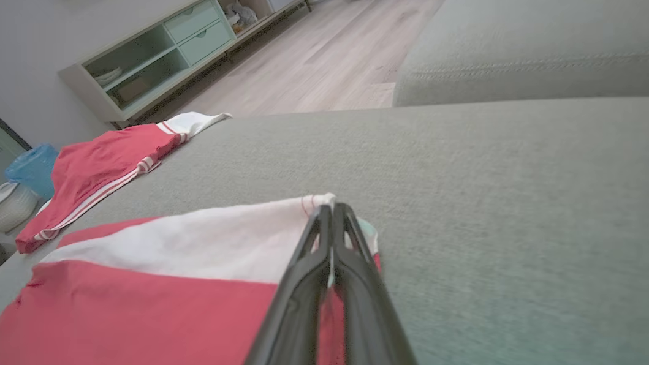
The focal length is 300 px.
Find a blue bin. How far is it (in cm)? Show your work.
Location: (31, 168)
Endpoints: (26, 187), (49, 144)
Size in pixels = √((49 - 26)² + (187 - 144)²) = 49 px
Real size ≈ 25.0 cm
Depth = focal length · real size / size in pixels = 300 · 25.0 / 49 = 153.1 cm
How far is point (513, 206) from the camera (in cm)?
16.9
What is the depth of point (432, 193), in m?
0.197
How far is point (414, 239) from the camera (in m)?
0.174
